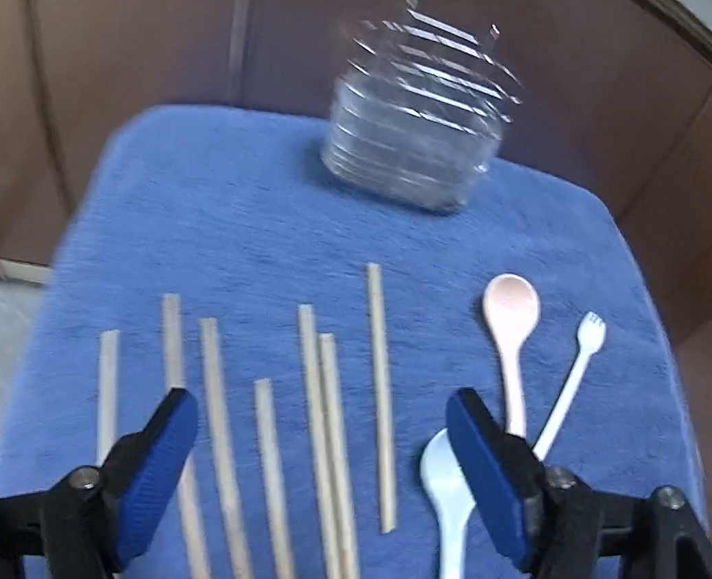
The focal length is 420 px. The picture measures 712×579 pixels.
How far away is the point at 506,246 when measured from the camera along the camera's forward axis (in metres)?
0.375

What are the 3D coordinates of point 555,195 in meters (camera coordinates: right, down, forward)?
(0.242, -0.110, 0.457)

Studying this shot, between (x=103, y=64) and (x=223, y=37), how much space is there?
0.143 metres

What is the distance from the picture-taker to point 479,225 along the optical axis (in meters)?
0.384

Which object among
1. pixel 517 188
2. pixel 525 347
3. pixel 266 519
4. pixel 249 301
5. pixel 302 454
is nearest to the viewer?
pixel 266 519

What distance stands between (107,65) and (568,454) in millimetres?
565

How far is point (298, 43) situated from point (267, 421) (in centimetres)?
33.9

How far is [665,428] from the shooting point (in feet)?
0.992

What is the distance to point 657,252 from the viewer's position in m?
0.609

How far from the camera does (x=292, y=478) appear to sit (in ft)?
0.710

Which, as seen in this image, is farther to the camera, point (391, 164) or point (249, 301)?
point (391, 164)

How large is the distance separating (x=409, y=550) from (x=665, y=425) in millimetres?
282

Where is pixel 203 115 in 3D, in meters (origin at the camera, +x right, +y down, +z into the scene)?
(-0.152, -0.177, 0.380)

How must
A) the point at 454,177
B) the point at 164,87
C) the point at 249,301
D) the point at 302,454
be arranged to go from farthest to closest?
the point at 164,87, the point at 454,177, the point at 249,301, the point at 302,454

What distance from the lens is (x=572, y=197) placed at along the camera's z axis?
18.47 inches

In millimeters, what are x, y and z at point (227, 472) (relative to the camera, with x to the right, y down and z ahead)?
(-69, 101, 208)

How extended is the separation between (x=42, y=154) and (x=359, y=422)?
52.8 cm

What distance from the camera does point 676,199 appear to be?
508 mm

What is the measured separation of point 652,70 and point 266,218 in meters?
0.464

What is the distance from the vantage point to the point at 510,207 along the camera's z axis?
1.360 ft

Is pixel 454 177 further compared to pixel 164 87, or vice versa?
pixel 164 87

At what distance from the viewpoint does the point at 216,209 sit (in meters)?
0.314

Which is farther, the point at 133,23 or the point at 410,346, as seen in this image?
the point at 133,23
